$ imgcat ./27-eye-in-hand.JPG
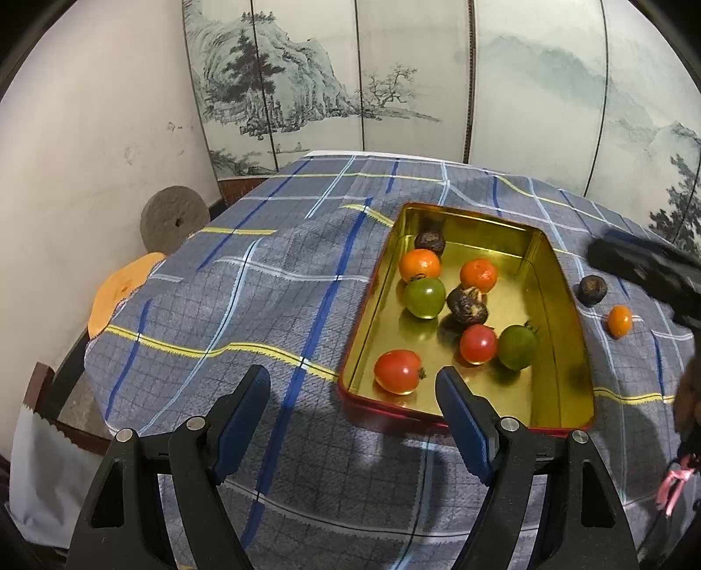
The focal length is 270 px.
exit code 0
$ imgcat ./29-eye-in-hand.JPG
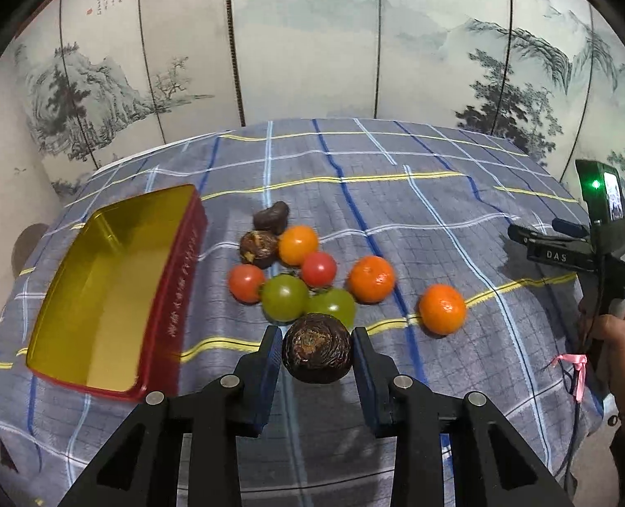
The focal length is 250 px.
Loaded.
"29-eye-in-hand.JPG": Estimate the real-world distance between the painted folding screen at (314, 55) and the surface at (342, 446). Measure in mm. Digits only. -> 962
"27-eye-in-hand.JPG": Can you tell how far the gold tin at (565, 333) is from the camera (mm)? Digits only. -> 176
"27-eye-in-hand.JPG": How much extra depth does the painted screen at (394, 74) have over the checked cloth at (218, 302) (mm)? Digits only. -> 494
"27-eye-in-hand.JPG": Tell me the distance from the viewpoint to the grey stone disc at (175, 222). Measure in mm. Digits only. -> 1234
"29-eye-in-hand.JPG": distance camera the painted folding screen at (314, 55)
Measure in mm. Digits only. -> 664
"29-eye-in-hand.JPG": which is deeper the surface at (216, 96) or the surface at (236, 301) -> surface at (216, 96)
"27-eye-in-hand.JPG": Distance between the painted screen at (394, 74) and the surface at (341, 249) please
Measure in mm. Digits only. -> 915
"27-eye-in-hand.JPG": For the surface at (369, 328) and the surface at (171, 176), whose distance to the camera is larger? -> surface at (171, 176)
